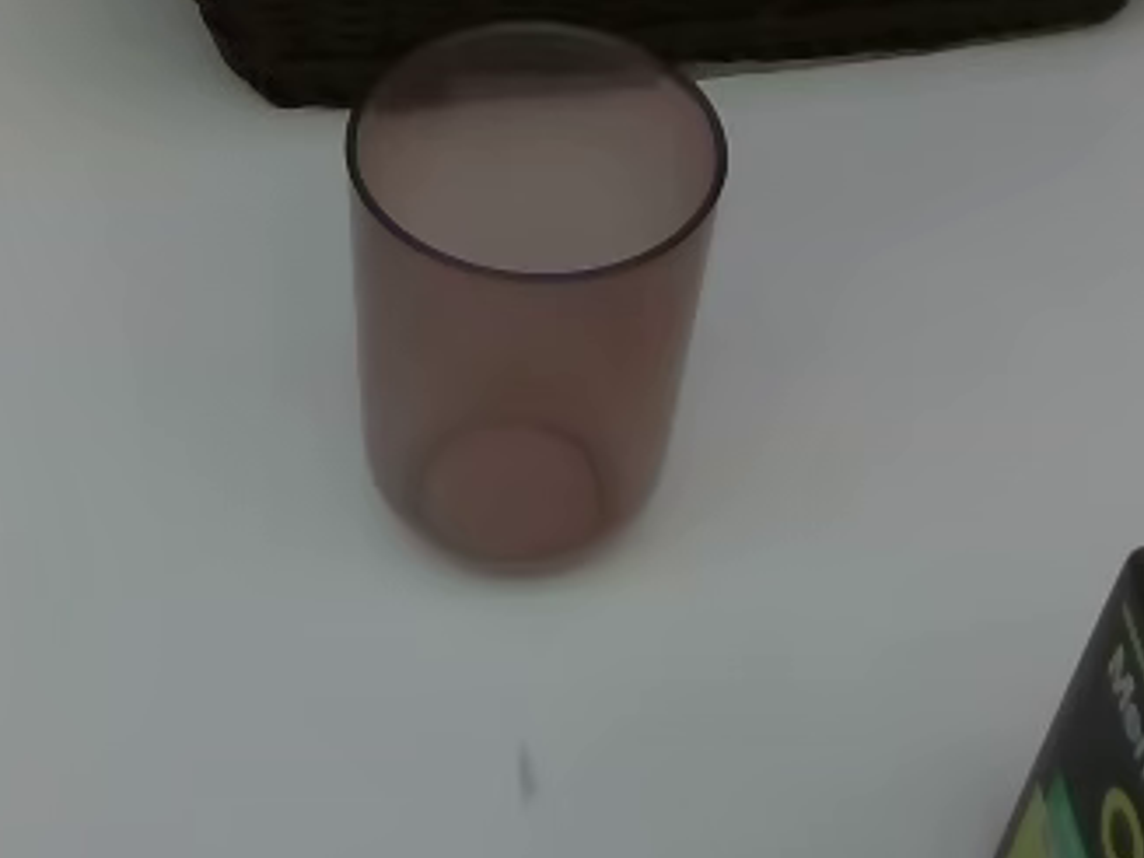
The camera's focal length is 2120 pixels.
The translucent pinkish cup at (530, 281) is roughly 6.1 cm across.
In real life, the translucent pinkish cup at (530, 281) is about 10.6 cm long.
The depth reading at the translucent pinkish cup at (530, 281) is 34.9 cm.
